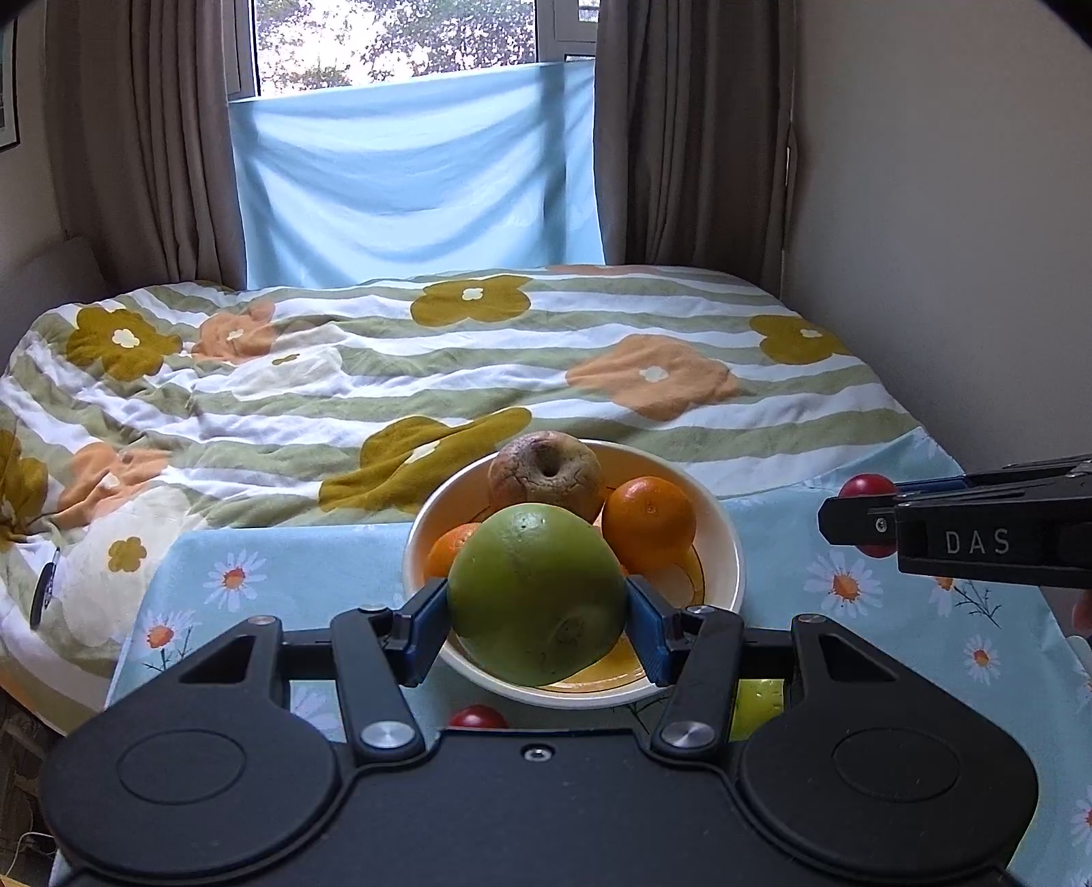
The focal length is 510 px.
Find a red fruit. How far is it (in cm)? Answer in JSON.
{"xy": [476, 716], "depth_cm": 22.5}
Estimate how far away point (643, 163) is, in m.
1.211
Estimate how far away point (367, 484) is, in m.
0.659
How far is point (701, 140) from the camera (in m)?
1.137
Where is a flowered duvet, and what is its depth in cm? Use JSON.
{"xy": [157, 414], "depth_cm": 81.0}
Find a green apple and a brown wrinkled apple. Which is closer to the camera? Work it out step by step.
Green apple: at (536, 586), depth ≈ 12.3 cm
Brown wrinkled apple: at (544, 466), depth ≈ 30.4 cm
Depths: 12.3 < 30.4
Closer: green apple
